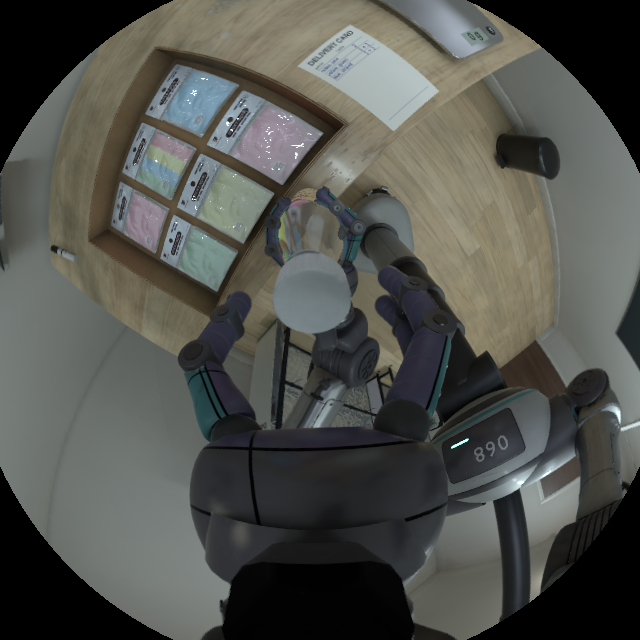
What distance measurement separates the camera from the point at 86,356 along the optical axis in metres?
0.606

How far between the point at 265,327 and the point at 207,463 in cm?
159.0

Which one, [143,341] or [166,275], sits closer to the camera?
[166,275]

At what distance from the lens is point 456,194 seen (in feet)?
3.023

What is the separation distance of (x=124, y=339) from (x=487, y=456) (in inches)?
69.91

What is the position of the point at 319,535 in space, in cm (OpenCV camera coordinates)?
(0.0, 2.6, 1.6)

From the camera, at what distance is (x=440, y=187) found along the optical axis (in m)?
0.908

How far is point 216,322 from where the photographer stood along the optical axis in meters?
0.075

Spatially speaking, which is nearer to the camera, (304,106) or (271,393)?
(304,106)

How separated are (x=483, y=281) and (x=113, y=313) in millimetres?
2067

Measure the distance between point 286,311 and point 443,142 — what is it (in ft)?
4.420

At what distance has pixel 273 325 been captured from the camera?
1.497 m

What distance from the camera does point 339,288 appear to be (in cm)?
7.9

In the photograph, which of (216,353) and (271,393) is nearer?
(216,353)

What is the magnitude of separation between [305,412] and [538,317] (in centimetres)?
301.1

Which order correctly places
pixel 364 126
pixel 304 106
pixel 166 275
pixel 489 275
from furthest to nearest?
pixel 489 275 → pixel 166 275 → pixel 364 126 → pixel 304 106

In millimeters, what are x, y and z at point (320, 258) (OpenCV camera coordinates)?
(0, -24, 82)

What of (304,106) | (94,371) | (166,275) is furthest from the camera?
(94,371)

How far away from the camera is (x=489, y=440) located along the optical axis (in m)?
0.168

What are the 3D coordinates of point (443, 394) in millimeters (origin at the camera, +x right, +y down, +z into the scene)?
(228, 138, 329)

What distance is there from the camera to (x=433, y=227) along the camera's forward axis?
107.6cm

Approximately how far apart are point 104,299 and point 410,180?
1.360 metres

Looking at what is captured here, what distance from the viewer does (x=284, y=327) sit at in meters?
1.574
